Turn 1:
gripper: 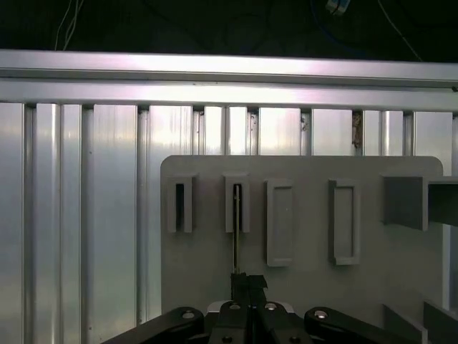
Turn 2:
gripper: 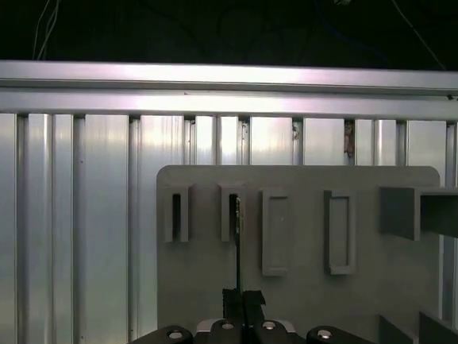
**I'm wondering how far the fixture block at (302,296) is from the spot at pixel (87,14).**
about 113.9 centimetres

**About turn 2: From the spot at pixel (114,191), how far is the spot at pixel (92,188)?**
about 1.6 centimetres

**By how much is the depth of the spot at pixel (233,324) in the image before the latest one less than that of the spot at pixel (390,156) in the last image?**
13.9 centimetres

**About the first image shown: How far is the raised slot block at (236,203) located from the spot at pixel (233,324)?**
about 9.1 centimetres

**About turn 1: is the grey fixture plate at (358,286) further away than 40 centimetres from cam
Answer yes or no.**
no

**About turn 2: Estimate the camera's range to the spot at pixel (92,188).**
about 22.4 centimetres

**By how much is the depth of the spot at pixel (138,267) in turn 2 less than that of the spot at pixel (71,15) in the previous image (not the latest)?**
77.7 centimetres

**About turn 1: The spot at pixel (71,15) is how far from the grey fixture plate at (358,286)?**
about 122.0 centimetres

